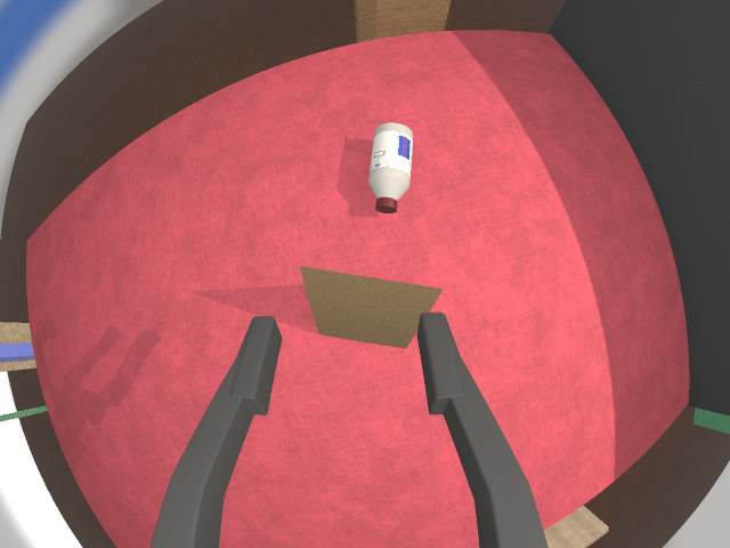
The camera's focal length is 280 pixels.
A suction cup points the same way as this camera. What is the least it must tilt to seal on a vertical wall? approx. 83°
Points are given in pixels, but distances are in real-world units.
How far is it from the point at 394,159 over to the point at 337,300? approx. 0.208 m
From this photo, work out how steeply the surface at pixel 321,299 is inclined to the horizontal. approx. 65°
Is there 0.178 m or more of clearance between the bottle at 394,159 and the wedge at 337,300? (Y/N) N
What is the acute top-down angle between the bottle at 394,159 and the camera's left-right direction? approx. 83°
